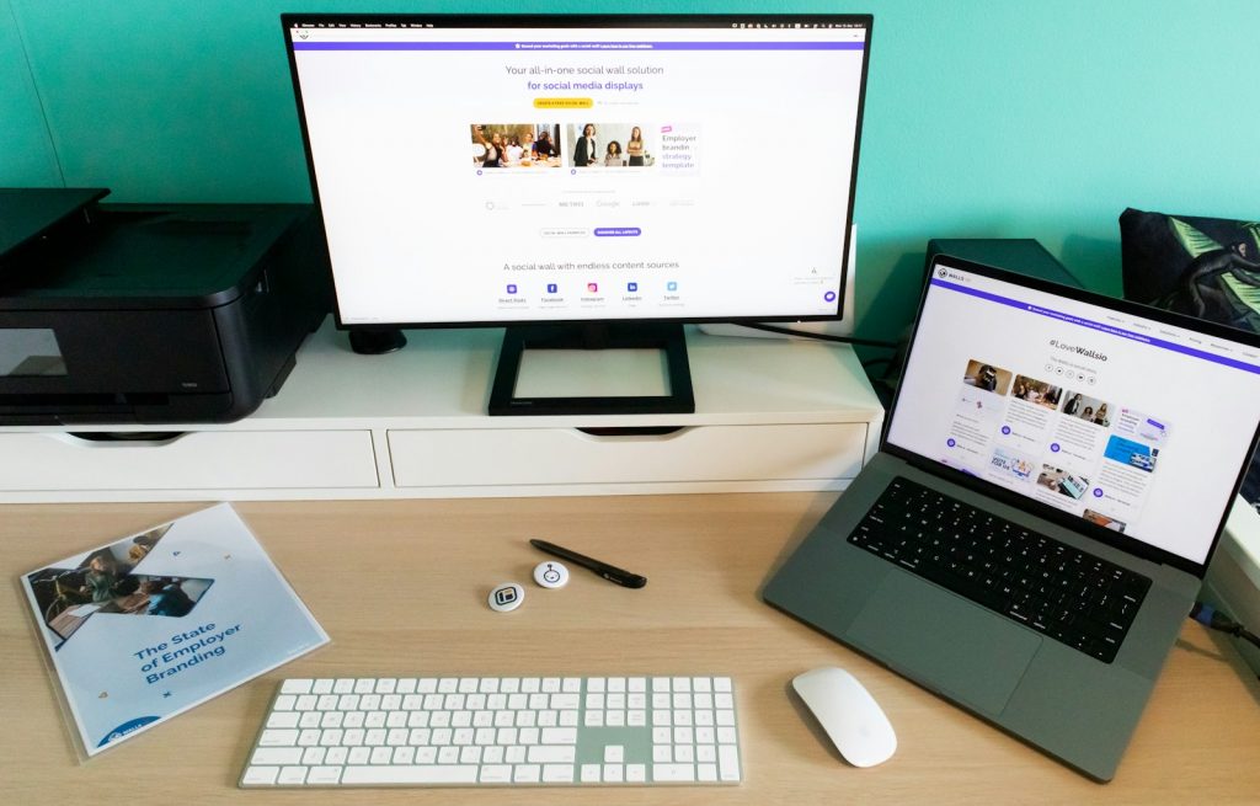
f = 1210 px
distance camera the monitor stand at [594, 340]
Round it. 54 in
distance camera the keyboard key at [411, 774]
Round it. 39 in
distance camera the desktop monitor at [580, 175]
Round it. 48 in
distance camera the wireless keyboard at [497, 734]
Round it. 41 in
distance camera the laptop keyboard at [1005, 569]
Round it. 45 in
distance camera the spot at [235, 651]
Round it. 44 in
